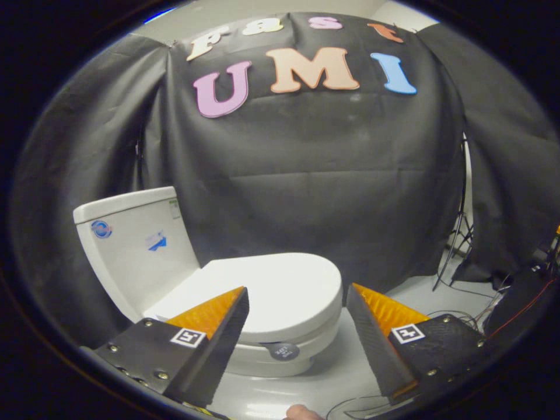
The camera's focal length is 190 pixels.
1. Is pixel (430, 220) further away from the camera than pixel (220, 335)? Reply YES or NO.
YES
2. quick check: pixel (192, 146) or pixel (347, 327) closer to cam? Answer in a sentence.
It looks like pixel (347, 327) is nearer.
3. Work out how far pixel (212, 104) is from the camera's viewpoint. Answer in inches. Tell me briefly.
Maybe 25.6 inches.
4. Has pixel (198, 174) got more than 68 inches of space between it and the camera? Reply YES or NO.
NO
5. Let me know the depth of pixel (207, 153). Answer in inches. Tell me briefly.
27.7 inches from the camera.
